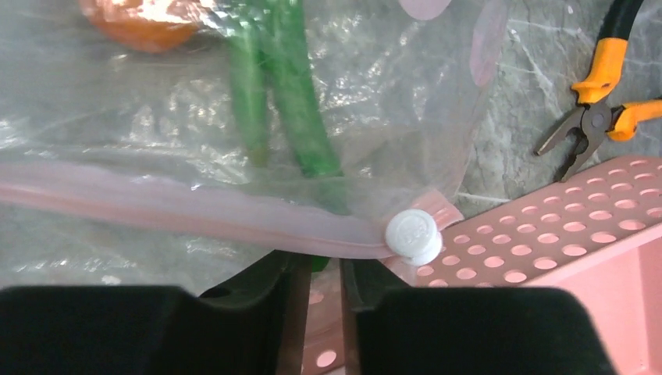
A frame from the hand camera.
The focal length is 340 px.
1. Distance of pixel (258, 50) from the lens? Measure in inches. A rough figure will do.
6 in
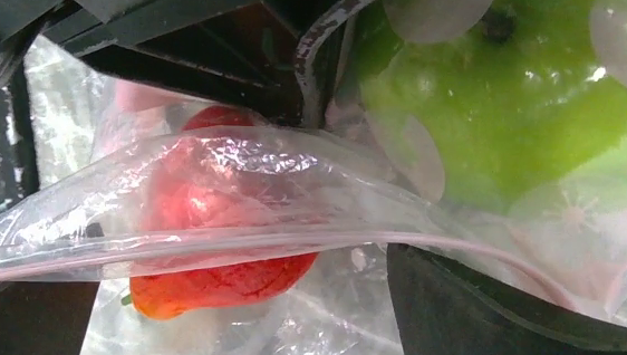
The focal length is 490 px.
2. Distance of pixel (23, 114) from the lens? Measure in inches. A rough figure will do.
7 in
